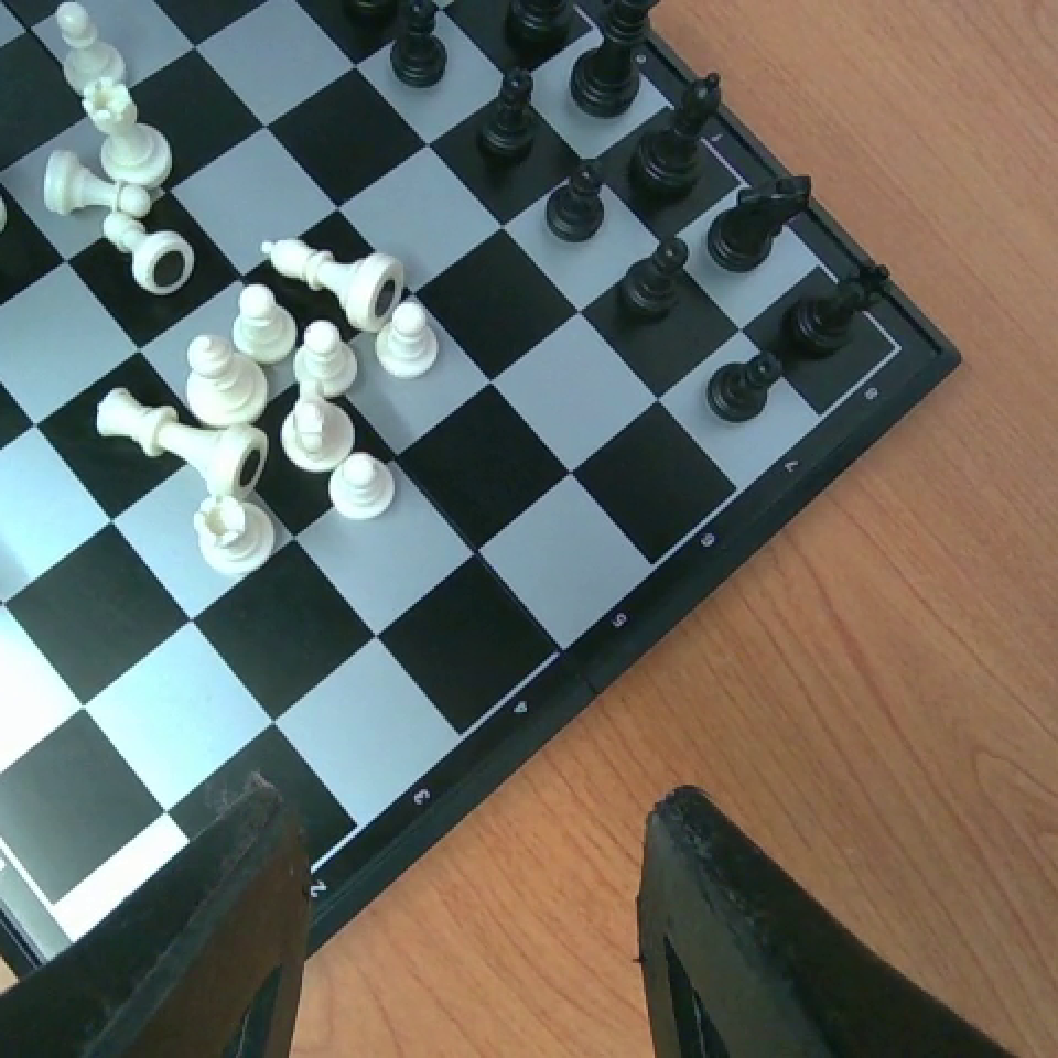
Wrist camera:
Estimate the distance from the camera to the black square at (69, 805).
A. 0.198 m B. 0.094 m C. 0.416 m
A.
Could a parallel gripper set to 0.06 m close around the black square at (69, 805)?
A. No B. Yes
B.
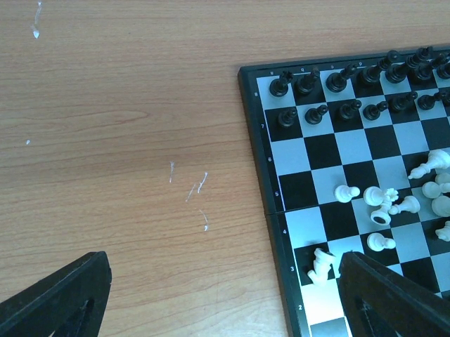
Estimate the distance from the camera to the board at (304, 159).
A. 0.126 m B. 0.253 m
B.
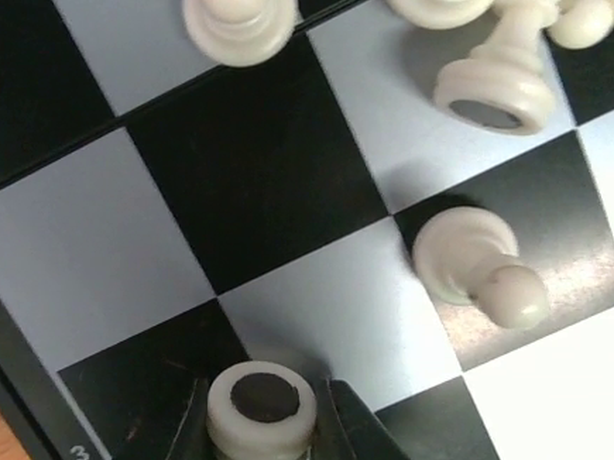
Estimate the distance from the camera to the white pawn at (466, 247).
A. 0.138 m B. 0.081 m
B.
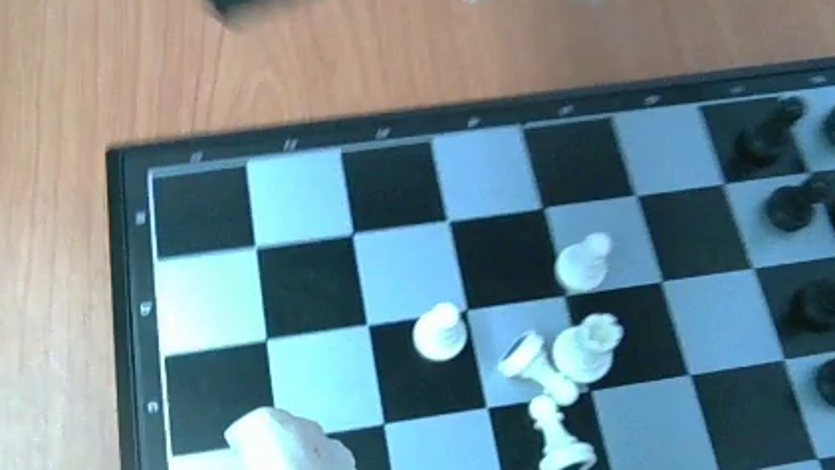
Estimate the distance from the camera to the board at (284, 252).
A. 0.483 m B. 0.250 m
B.
